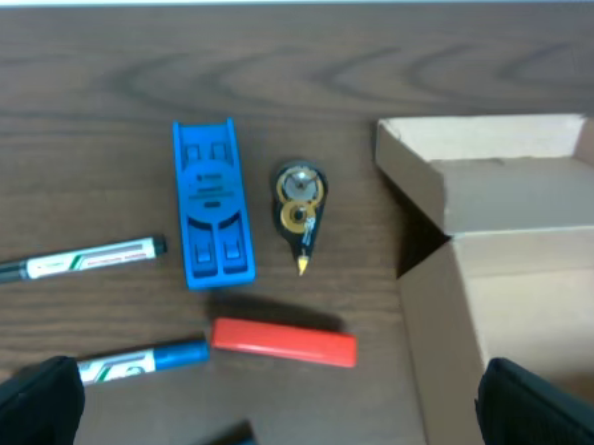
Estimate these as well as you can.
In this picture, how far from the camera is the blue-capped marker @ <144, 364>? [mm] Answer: 297 millimetres.
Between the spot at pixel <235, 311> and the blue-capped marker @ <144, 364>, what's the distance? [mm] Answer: 76 millimetres.
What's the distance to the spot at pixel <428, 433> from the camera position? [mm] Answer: 315 millimetres.
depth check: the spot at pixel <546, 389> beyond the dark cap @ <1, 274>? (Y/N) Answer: N.
